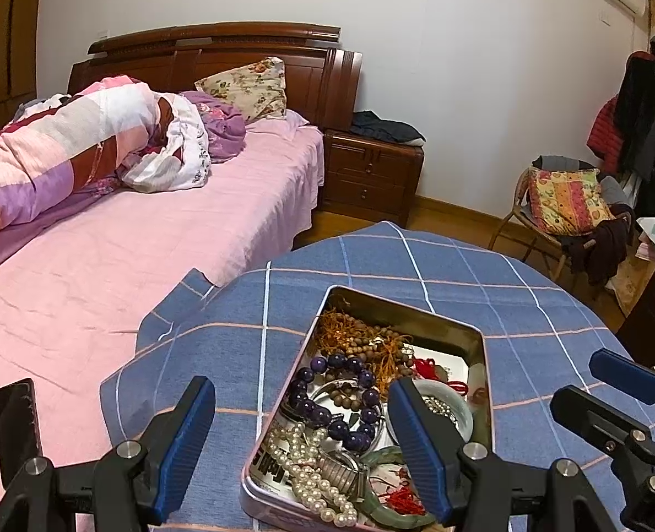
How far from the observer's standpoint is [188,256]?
0.627 m

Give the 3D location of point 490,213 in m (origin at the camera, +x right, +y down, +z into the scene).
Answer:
(1.157, -0.384, 2.194)

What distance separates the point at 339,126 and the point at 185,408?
1.862 m

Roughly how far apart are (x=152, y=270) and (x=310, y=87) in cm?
150.2

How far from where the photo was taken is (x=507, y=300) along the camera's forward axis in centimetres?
40.3

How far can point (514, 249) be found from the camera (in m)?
1.880

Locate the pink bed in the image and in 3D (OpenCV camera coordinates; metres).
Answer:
[75, 300], at (-0.430, 0.051, 0.464)

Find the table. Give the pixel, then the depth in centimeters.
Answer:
[543,300], 41.5 centimeters

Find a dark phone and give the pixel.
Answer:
[17,430]

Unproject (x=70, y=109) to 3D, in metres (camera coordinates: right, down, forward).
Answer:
(-0.644, -0.427, 0.621)

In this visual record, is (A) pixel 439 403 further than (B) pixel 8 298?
No

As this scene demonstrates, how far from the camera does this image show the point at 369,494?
170 mm

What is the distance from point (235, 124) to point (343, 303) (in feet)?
3.615

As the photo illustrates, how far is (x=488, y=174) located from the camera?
2.050 metres

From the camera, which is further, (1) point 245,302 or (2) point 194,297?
(2) point 194,297

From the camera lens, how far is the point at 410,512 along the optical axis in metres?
0.167

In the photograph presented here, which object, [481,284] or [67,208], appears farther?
[67,208]

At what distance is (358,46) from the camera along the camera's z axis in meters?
1.718

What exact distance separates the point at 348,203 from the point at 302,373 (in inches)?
65.88

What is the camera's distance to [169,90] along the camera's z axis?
169.8 centimetres
